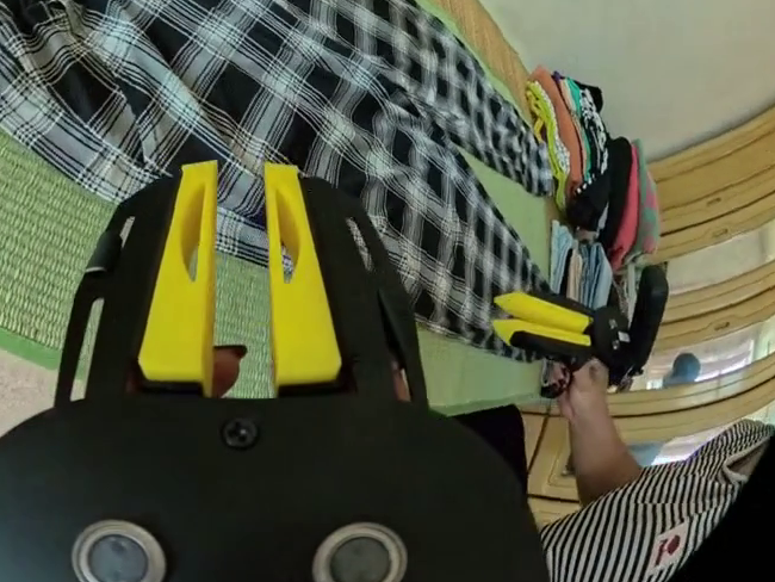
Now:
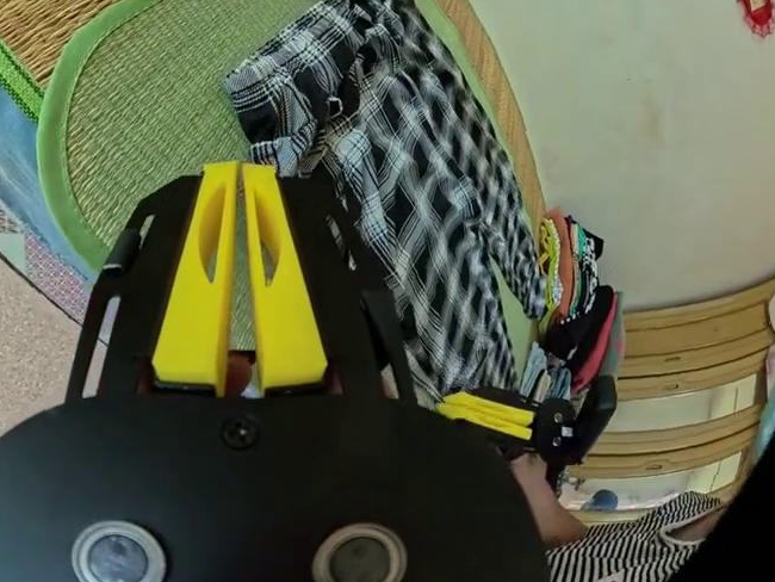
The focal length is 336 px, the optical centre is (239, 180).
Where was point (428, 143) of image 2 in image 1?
[281, 25]
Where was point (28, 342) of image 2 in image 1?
[17, 363]
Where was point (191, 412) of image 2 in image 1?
on the gripper
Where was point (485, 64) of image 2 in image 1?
out of view
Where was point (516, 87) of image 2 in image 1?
out of view
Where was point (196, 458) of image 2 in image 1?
on the gripper
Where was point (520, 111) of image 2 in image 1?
out of view
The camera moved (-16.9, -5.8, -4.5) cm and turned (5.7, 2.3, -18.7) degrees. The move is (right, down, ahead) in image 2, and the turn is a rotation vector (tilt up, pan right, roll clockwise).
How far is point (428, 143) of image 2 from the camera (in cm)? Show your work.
In image 1: (281, 25)
Lens distortion: too large to triangulate
Depth by eye: about 37.5 cm
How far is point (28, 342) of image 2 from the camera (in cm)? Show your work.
In image 1: (17, 363)
Lens distortion: too large to triangulate
Depth by eye: about 52.5 cm
